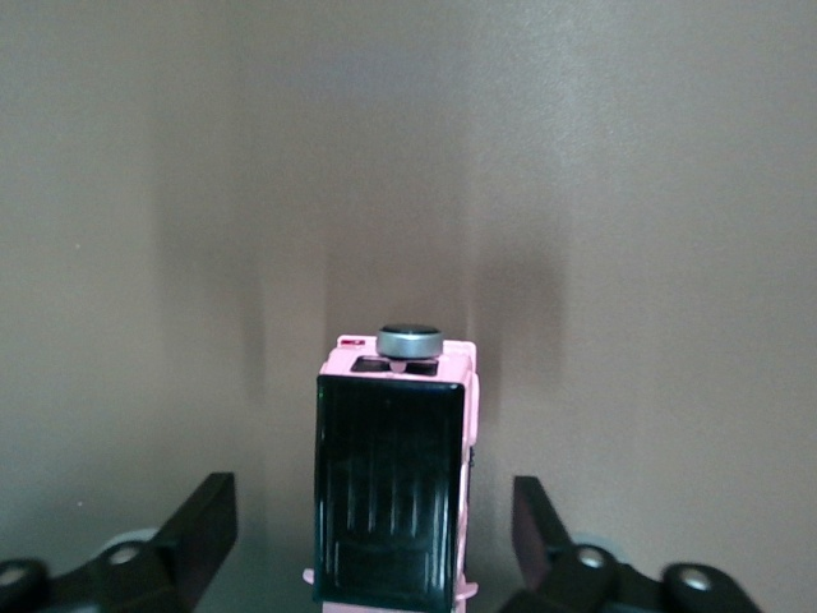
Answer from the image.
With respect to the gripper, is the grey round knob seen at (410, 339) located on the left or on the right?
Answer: Right, that's it.
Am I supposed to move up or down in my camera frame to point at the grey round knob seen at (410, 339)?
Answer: Shift up, then it points at the grey round knob seen at (410, 339).
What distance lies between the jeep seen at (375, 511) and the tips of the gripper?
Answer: About 3.0 cm from the jeep seen at (375, 511).
